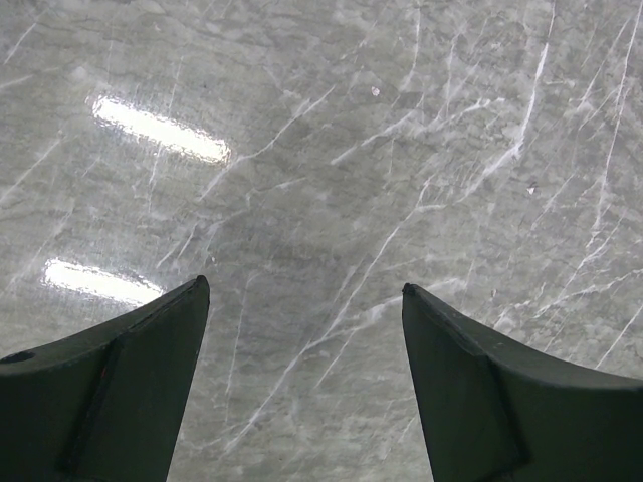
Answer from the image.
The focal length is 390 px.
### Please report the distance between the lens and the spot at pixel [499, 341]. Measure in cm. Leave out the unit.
9.0

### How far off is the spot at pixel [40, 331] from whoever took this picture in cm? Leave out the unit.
26.5

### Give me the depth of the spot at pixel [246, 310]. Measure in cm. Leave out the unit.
30.4

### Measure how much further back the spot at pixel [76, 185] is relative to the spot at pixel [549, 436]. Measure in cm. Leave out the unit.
20.2

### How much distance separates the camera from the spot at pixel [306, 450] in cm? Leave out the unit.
33.7

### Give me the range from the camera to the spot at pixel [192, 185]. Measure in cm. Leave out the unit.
27.9

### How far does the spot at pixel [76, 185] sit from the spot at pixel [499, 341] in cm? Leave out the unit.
27.0

